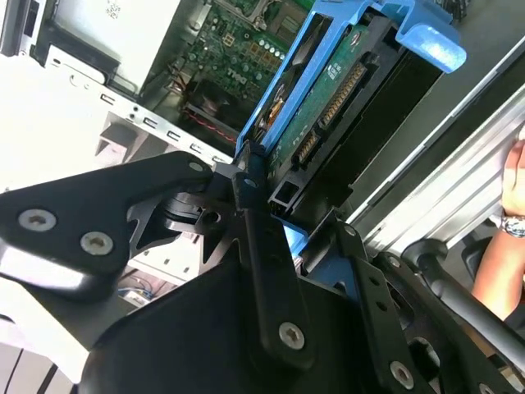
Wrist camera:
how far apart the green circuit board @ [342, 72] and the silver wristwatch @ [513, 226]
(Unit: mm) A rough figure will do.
roughly 564 mm
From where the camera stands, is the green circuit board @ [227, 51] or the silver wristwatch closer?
the green circuit board
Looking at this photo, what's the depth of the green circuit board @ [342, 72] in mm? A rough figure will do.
roughly 112 mm
